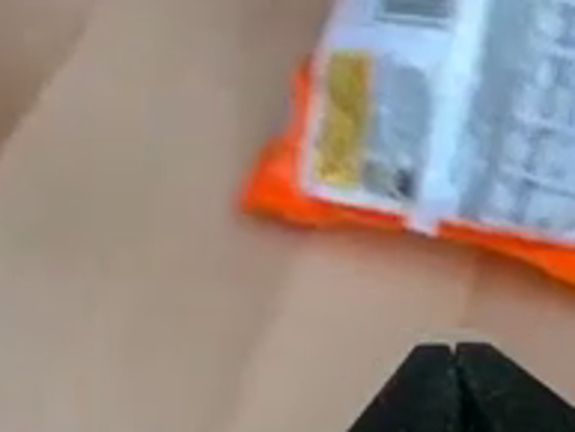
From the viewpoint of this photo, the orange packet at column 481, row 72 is 10.6 inches away.
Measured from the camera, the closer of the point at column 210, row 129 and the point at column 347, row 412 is the point at column 347, row 412.
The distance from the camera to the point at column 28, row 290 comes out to 10.6 inches.
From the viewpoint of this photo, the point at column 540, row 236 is 10.7 inches away.
